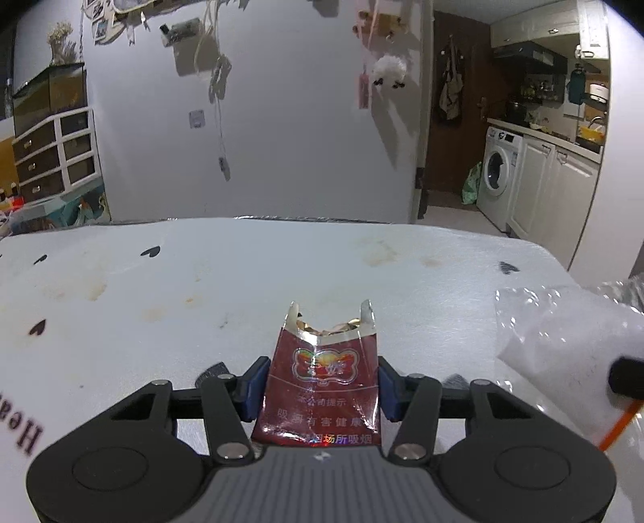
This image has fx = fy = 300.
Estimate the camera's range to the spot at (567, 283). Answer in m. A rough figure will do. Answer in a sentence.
The camera is separated from the spot at (567, 283) by 0.27 metres.
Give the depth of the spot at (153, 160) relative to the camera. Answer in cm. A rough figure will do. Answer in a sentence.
The spot at (153, 160) lies at roughly 85 centimetres from the camera.
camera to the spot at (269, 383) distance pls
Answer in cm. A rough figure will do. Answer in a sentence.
The spot at (269, 383) is at a depth of 13 centimetres.
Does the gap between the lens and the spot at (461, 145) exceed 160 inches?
nope
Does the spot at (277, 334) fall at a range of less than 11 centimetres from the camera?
nope
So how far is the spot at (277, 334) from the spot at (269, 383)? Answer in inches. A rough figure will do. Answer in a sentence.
The spot at (277, 334) and the spot at (269, 383) are 4 inches apart.
